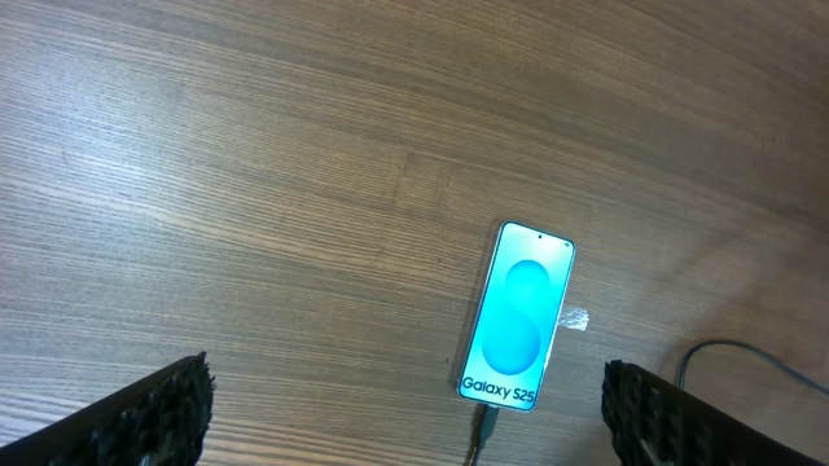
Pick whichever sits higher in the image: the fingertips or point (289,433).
The fingertips

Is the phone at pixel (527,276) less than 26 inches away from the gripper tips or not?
Yep

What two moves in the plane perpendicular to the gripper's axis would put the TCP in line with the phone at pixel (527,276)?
Right: 3.6 inches and down: 4.3 inches

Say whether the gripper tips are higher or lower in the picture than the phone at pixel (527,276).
Lower

